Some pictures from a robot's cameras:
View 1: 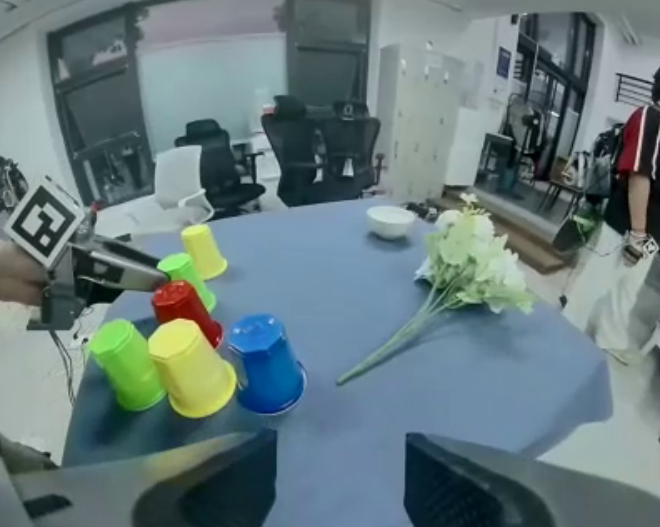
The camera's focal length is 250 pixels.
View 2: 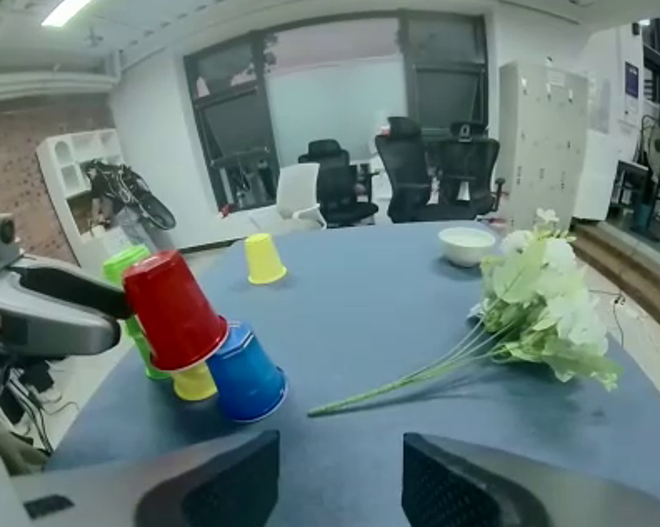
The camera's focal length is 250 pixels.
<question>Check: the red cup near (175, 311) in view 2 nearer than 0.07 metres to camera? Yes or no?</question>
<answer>No.</answer>
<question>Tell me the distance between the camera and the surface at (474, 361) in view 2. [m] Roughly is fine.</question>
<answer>The camera is 0.23 metres from the surface at (474, 361) in view 2.</answer>
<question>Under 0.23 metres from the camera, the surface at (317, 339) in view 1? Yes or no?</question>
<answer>No.</answer>
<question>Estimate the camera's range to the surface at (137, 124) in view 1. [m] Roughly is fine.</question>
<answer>Maybe 2.37 metres.</answer>
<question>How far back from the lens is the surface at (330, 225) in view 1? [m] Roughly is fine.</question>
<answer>Roughly 0.60 metres.</answer>
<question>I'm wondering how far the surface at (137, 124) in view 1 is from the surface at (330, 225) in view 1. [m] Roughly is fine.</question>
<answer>That's roughly 3.20 metres.</answer>
